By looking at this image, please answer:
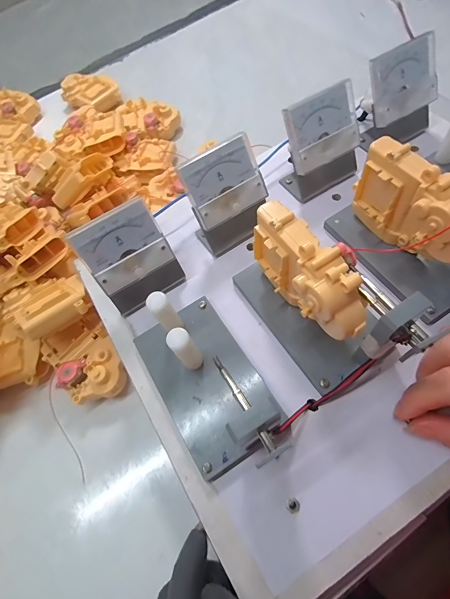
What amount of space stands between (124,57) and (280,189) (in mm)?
512

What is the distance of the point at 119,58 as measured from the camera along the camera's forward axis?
61.9cm

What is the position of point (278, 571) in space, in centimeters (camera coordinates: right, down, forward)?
(3.2, 16.3, 19.7)

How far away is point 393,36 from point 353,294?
574 mm

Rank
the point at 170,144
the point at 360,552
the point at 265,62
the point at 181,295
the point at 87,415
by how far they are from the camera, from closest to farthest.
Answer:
the point at 360,552, the point at 181,295, the point at 87,415, the point at 170,144, the point at 265,62

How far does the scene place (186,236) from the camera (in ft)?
1.050

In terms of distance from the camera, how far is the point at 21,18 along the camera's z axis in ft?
2.473

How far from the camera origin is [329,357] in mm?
246

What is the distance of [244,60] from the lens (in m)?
0.565

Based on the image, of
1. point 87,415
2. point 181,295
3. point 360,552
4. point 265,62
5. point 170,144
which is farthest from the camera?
point 265,62

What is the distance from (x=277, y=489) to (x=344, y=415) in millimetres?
68

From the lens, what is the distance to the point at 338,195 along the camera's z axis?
1.055 ft

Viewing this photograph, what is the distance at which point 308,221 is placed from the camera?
1.031ft

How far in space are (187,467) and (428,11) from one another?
774 mm

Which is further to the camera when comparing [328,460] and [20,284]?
[20,284]

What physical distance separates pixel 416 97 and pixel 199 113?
0.325 metres

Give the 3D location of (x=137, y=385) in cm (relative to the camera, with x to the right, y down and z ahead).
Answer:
(-7.0, 6.8, 26.1)

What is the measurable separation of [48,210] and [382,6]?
0.659 meters

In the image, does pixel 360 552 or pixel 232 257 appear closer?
pixel 360 552

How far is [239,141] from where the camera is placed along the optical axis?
266mm

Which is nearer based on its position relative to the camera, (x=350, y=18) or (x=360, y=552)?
(x=360, y=552)

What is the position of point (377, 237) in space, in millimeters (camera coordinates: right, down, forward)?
(130, -53, 282)

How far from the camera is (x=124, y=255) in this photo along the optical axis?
26.2 centimetres
